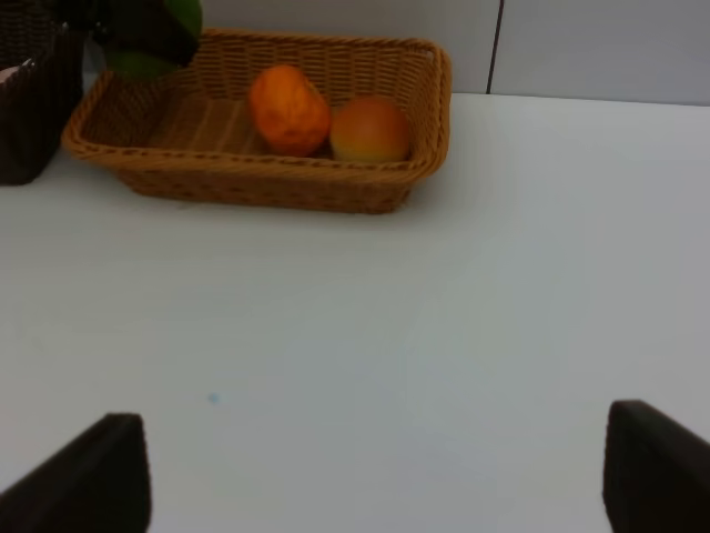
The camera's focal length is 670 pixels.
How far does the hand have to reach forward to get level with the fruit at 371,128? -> ~39.5cm
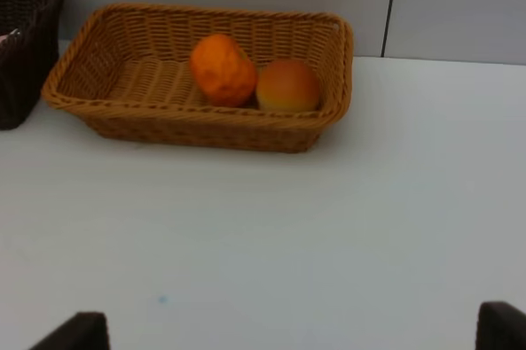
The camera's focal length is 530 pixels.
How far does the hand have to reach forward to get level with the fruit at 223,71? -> ~40.9cm
